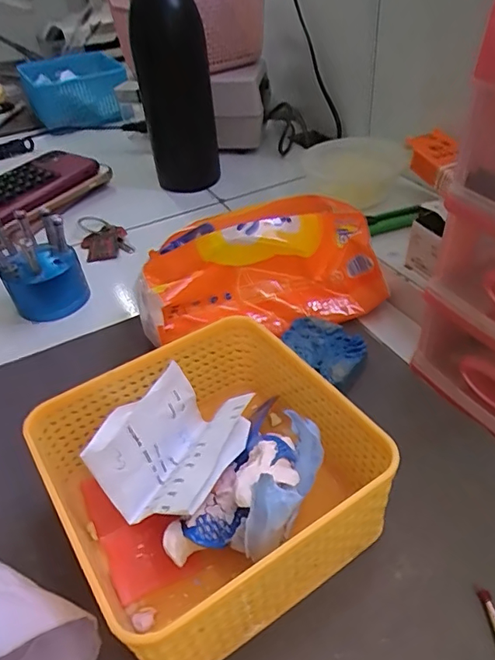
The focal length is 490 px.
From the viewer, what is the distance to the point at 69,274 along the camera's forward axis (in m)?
0.392

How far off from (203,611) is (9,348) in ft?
1.093

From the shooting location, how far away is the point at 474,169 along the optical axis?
0.238m

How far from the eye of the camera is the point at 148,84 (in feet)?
1.706

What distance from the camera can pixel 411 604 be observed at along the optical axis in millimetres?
208

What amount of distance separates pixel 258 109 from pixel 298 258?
0.308 metres

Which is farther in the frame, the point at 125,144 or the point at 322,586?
the point at 125,144

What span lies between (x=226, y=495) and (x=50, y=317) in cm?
24.3

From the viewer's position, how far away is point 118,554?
22.9 centimetres

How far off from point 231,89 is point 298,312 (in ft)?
1.042

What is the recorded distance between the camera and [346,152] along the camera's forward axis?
0.530 m

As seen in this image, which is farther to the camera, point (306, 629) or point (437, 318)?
point (437, 318)

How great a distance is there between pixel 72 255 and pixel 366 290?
231mm

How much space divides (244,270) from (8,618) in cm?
24.1

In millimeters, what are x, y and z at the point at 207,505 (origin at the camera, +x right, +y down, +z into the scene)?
(-18, 81, 221)

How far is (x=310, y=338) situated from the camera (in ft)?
1.079

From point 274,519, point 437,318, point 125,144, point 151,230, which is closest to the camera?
point 274,519

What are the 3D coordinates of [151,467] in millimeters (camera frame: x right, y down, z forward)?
(-48, 70, 248)

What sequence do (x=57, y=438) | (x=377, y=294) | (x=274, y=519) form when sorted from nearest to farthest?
(x=274, y=519), (x=57, y=438), (x=377, y=294)

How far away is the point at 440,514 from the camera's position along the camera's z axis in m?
0.239

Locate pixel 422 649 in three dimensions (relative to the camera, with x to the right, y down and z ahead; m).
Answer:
(0.074, 0.135, 0.194)

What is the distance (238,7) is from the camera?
54.6cm

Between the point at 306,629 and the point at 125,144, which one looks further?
the point at 125,144
